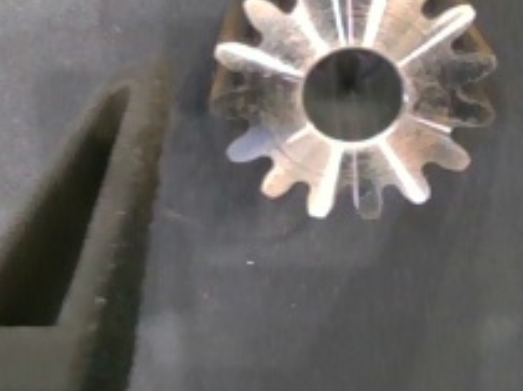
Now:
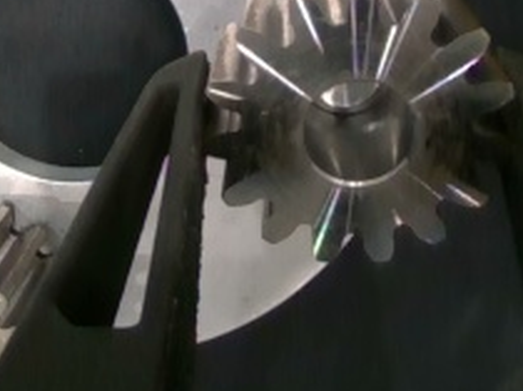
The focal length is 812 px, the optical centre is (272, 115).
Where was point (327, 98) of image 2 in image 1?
moved
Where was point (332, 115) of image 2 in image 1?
moved
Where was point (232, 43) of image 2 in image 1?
moved
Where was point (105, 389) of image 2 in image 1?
on the gripper
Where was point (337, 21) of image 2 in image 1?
moved
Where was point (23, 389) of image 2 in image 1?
on the gripper
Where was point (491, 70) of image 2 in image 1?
on the gripper
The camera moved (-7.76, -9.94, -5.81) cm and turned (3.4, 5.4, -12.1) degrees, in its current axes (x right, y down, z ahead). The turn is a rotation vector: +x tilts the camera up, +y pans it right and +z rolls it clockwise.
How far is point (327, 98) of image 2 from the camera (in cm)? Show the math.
Same point in image 1: it moved, so can't triangulate
Depth by eye ~ 10.4 cm
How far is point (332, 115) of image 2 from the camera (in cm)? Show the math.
Same point in image 1: it moved, so can't triangulate
Depth by eye ~ 10.5 cm
